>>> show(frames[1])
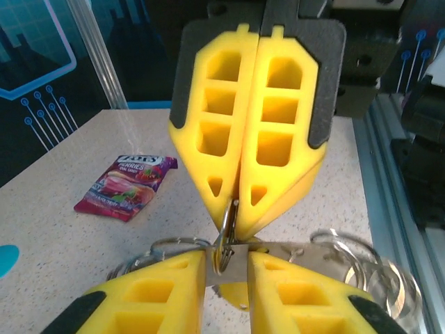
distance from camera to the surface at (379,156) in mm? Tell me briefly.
Roughly 472 millimeters.
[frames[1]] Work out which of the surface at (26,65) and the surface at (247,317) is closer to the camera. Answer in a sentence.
The closer one is the surface at (247,317).
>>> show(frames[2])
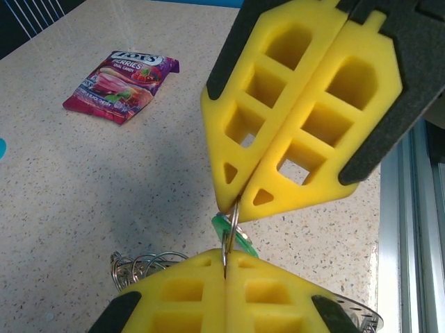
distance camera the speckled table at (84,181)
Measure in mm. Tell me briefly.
About 342 millimeters from the camera.
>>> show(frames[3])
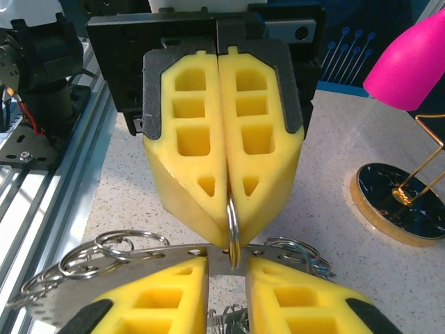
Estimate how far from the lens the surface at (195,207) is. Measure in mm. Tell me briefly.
79 millimeters from the camera.
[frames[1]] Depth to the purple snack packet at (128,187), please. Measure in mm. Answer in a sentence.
Its depth is about 465 millimeters.
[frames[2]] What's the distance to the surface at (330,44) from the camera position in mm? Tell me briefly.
Approximately 64 millimeters.
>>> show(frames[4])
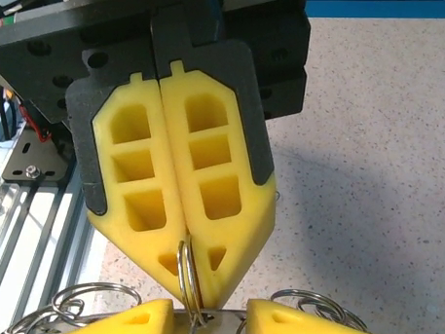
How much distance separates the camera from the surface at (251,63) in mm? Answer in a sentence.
It's 105 millimeters away.
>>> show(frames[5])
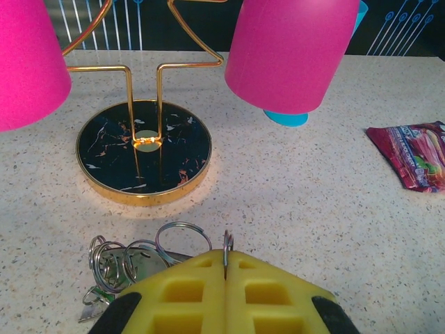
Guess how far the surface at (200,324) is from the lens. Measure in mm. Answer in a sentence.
It's about 56 millimeters away.
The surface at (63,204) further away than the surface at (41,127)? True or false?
false
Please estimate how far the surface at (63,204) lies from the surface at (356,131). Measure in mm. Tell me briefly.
About 421 millimeters.
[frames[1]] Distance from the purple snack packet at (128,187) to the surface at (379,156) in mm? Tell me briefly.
About 441 millimeters apart.
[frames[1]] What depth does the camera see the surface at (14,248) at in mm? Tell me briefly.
About 420 millimeters from the camera.
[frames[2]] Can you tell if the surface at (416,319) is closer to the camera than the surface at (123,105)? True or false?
true
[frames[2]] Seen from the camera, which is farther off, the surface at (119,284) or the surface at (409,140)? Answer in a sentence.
The more distant is the surface at (409,140).
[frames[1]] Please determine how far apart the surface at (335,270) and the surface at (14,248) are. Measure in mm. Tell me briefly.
About 497 millimeters.
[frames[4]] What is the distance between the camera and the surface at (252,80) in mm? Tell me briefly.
104 millimeters from the camera.
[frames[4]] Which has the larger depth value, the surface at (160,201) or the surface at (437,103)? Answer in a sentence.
The surface at (437,103) is more distant.
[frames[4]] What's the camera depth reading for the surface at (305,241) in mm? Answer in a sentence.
The surface at (305,241) sits about 354 millimeters away.
